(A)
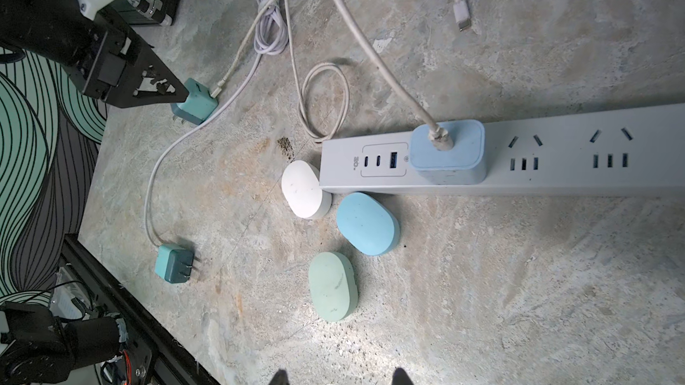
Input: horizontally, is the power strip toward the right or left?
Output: right
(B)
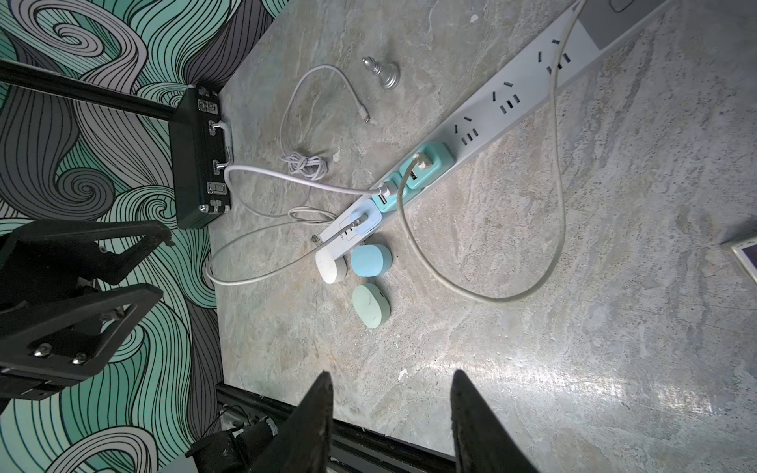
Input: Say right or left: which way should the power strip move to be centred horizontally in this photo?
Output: left
